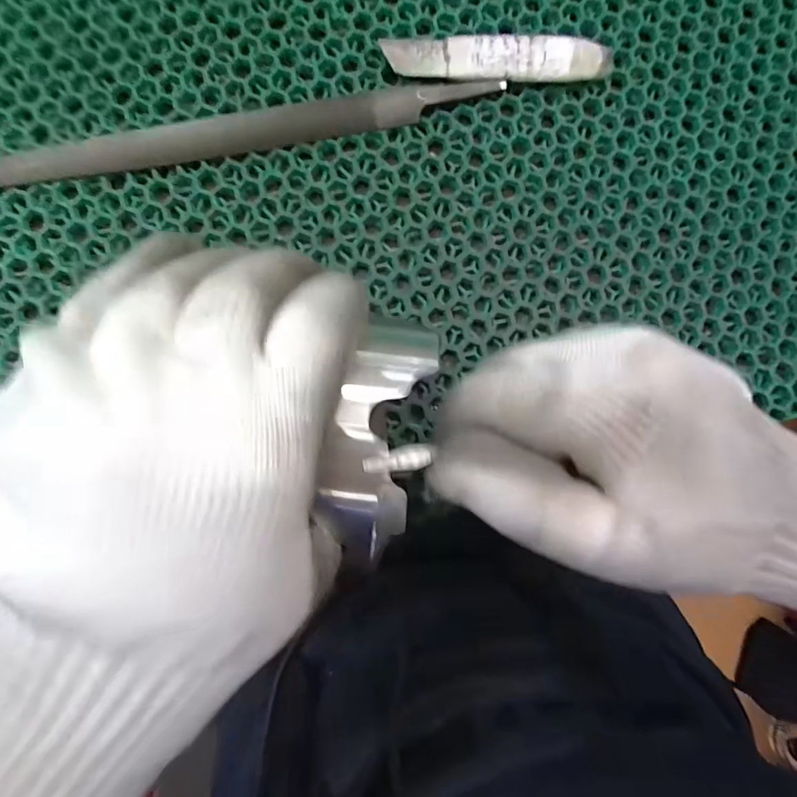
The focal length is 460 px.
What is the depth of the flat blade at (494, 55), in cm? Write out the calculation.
Edge pixels: (385, 58), (612, 58)
Actual span ≈ 11.3 cm
Span in pixels = 612 - 385 = 227 px
Depth = focal length * actual span / span in pixels = 460 * 11.3 / 227 = 22.9 cm
